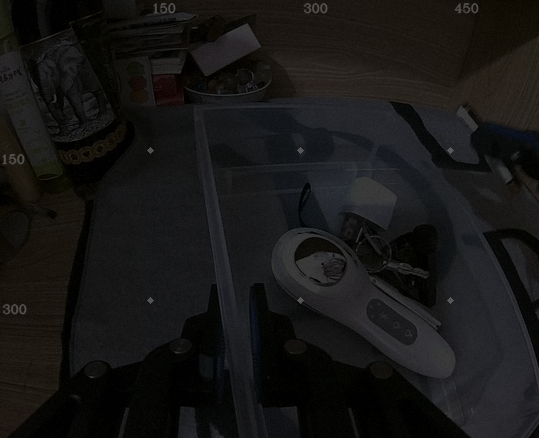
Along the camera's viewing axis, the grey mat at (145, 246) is 18.7 cm out.
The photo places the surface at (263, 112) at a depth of 18.4 cm.
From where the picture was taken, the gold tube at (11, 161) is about 17.1 cm away.
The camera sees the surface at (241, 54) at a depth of 26.5 cm.
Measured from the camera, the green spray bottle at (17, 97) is 14.1 cm away.
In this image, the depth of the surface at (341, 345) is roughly 16.0 cm.
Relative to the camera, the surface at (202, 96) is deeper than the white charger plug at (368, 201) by 8.4 cm.
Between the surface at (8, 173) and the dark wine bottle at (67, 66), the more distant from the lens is the surface at (8, 173).
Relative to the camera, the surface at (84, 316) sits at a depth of 14.7 cm.
